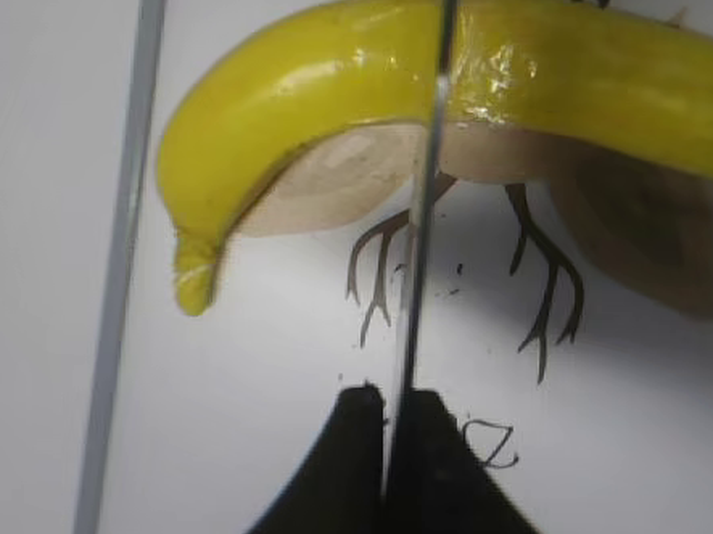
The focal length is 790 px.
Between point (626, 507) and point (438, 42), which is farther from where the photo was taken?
point (626, 507)

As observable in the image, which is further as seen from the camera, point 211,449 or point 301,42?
point 211,449

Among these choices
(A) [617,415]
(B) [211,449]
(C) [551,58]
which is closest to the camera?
(C) [551,58]

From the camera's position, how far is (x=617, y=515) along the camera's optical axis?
23.6cm

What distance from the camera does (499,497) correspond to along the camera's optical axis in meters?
0.088

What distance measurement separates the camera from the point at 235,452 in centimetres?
25.7

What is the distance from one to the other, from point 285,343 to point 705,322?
0.123 metres

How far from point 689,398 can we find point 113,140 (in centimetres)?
18.9

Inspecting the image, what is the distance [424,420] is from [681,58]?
127 millimetres

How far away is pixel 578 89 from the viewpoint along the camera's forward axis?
189mm

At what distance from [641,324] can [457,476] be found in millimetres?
151

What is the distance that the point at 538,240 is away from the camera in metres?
0.226

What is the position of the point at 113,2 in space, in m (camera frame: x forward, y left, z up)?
(0.242, 0.074, 0.081)

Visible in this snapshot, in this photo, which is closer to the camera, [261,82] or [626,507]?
[261,82]

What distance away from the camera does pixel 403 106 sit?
0.197 m

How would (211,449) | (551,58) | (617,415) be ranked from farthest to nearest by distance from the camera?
(211,449), (617,415), (551,58)

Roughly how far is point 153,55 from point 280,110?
62 millimetres

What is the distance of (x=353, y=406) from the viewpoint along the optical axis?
4.41 inches

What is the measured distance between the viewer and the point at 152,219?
0.249 metres

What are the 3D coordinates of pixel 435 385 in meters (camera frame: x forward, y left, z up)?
(0.240, -0.024, -0.036)

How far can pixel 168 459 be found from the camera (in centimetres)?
26.2

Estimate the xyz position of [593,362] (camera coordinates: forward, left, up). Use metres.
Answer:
(0.229, -0.069, -0.028)

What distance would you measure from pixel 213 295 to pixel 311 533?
17.5 cm
